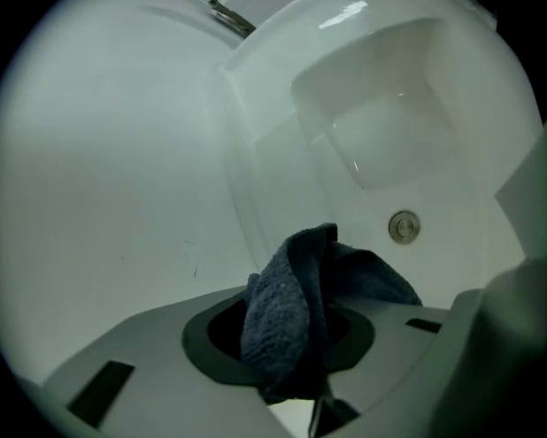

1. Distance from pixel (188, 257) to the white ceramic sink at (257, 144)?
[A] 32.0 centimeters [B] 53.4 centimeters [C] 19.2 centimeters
[C]
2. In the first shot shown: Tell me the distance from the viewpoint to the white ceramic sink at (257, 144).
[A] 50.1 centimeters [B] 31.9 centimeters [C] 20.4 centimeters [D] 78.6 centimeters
[C]
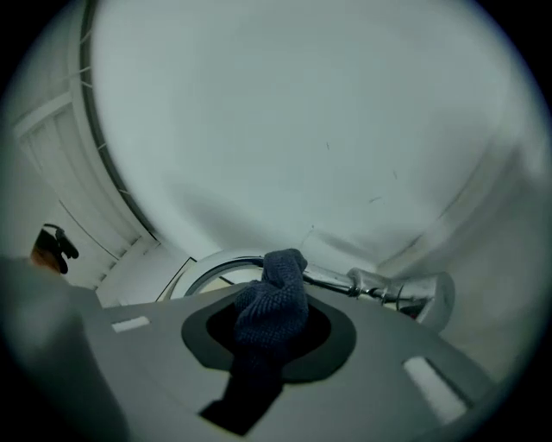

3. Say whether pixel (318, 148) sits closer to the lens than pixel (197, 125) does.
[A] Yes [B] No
[A]
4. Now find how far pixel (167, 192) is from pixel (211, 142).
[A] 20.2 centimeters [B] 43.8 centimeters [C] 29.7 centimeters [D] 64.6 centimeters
[C]
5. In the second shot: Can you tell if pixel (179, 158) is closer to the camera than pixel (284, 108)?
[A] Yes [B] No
[B]
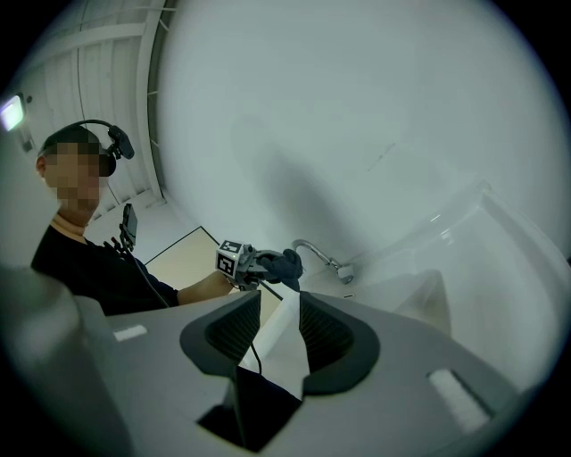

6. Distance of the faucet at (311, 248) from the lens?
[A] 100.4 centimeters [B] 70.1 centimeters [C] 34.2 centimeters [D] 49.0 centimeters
[D]
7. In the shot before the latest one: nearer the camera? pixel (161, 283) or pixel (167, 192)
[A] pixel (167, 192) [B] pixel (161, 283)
[A]
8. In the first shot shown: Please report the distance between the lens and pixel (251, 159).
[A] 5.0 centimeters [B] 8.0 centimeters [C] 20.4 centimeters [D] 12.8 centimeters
[C]
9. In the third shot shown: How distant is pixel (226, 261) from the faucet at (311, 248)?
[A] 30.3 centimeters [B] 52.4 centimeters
[A]
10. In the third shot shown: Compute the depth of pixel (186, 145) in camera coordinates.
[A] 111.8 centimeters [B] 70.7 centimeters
[B]
